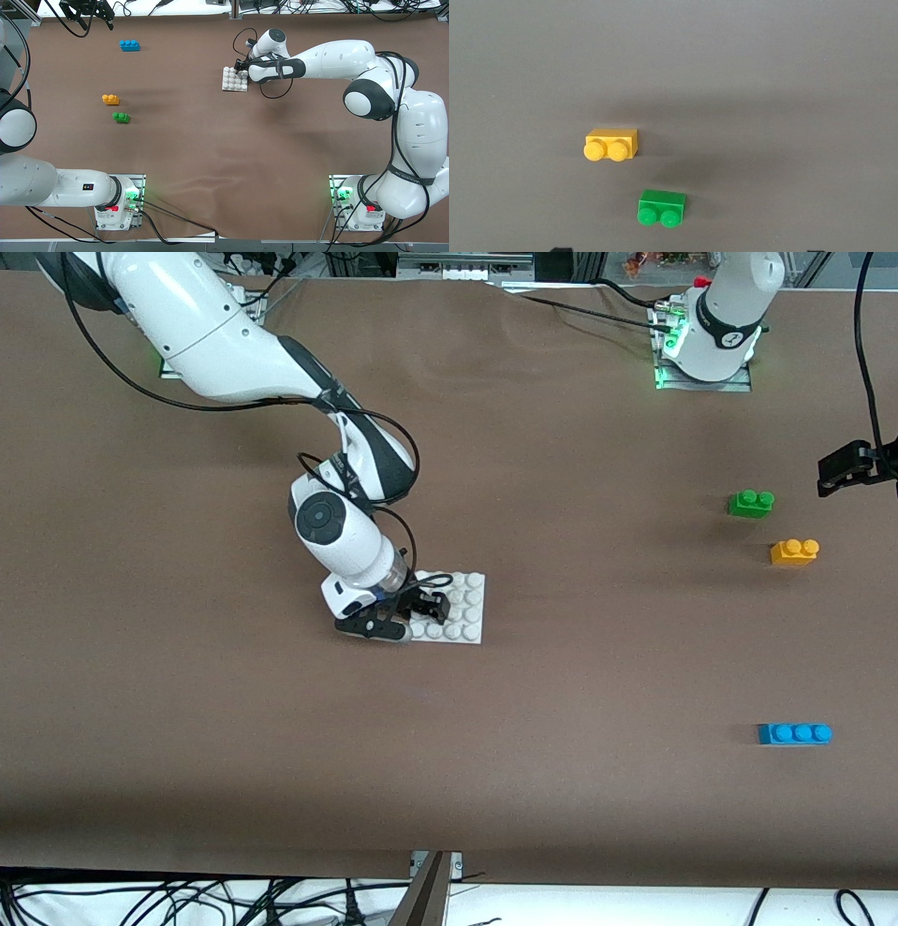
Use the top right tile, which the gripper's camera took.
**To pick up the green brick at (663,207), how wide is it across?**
6.3 centimetres

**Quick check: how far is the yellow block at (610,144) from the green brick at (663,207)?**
11.2 centimetres

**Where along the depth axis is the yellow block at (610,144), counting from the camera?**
53.0 centimetres

